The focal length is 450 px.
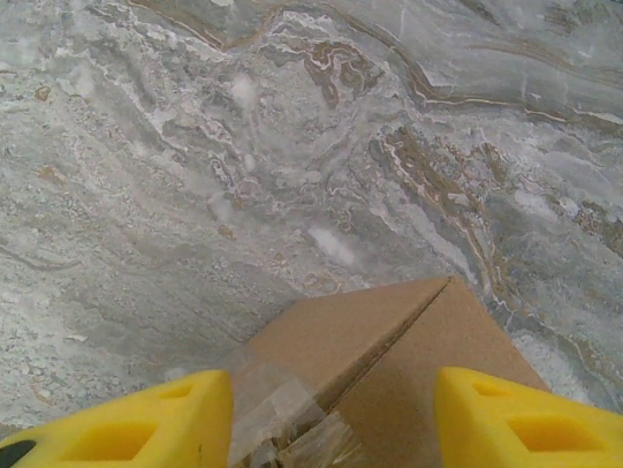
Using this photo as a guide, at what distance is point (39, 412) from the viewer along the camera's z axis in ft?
0.74

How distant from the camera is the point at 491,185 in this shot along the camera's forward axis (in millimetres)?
314

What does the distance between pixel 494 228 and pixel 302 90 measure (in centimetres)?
16.1

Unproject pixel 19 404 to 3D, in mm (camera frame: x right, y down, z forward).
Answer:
(-142, 82, 223)

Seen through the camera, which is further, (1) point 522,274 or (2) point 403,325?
(1) point 522,274

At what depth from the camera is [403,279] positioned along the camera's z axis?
28.5cm

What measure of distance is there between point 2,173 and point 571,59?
0.41m

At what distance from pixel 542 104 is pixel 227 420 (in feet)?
1.13

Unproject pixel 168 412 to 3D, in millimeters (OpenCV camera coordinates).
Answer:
(-23, 28, 73)

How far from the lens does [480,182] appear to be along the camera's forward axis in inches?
12.28

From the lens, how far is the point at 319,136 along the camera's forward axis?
288 millimetres

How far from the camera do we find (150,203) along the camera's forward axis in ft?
0.84

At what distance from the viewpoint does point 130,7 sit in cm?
27.3

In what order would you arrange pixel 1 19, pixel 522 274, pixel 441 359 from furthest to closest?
pixel 522 274
pixel 1 19
pixel 441 359

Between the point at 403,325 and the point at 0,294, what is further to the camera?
the point at 0,294

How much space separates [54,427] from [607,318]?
356mm

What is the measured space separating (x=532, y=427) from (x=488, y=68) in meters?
0.32

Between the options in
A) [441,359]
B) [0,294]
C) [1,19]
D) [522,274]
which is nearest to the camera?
[441,359]

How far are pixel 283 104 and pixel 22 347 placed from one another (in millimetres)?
196

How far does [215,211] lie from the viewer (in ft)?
0.86

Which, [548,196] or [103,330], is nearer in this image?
[103,330]

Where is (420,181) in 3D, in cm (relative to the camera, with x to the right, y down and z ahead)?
(7.3, -3.5, 30.0)

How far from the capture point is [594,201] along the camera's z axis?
0.34 m
